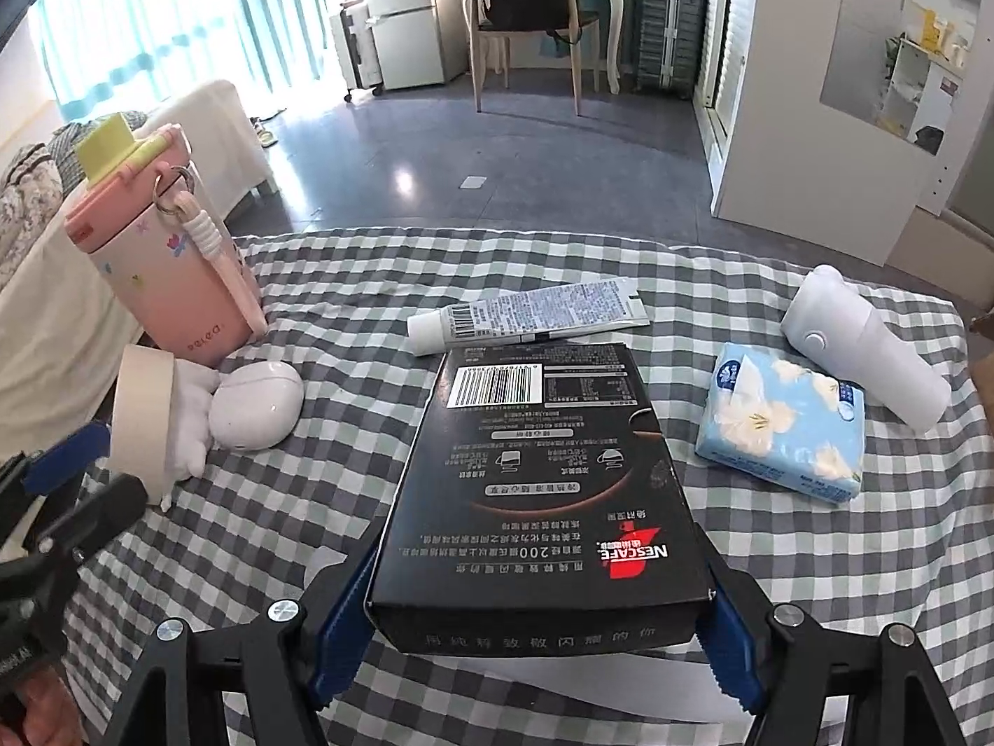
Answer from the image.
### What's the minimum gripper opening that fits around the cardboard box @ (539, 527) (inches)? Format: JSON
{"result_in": 2.9}

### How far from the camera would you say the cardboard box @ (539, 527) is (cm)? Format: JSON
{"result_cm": 9.7}

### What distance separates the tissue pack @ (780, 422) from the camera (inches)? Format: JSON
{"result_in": 6.0}

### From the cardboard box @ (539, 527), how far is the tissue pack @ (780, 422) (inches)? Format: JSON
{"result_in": 4.4}

